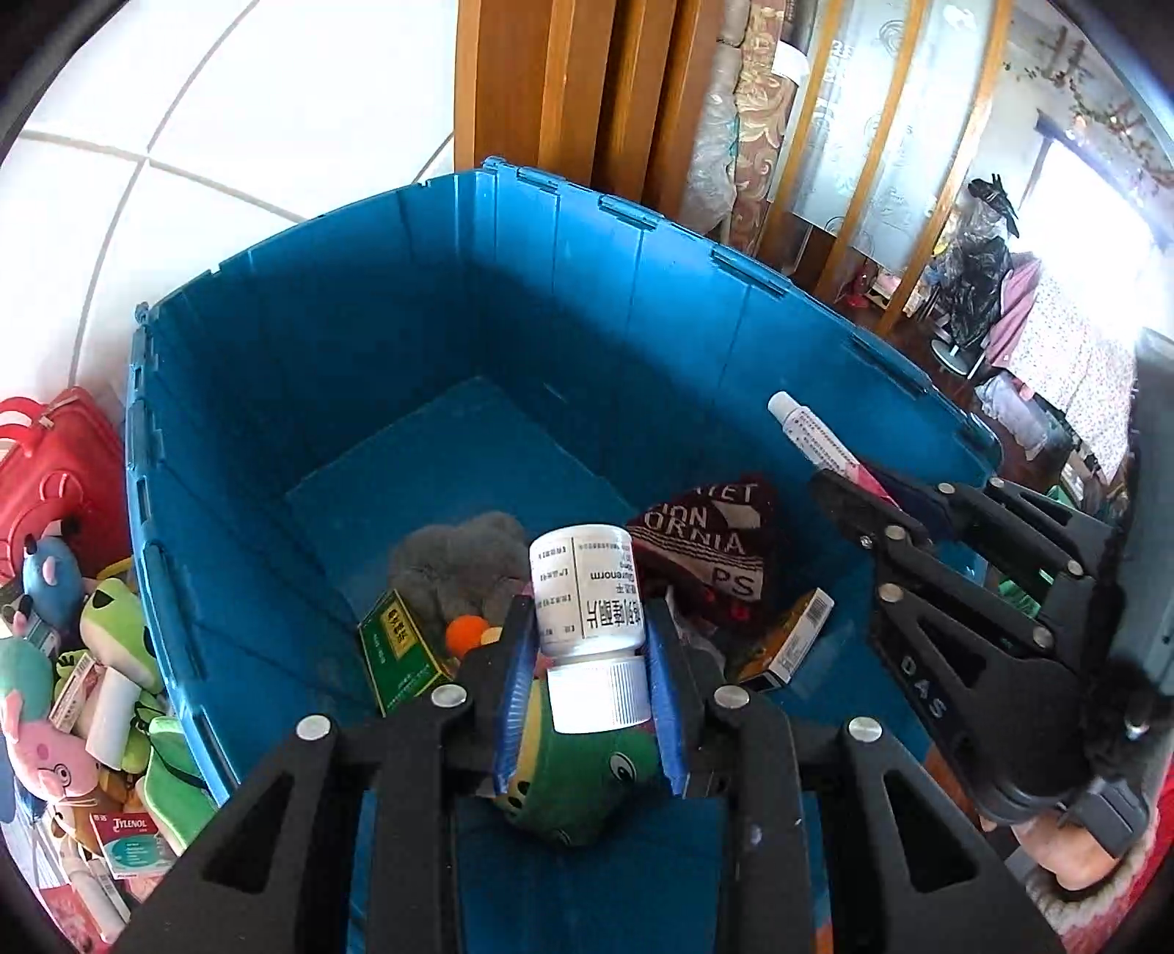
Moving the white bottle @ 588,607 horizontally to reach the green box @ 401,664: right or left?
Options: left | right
left
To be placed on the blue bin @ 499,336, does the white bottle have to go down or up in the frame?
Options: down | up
up
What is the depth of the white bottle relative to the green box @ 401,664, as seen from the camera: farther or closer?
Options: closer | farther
closer
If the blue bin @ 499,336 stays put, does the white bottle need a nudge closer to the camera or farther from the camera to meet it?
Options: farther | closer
farther
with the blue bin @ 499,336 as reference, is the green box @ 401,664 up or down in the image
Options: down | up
down
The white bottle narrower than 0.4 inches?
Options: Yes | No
No
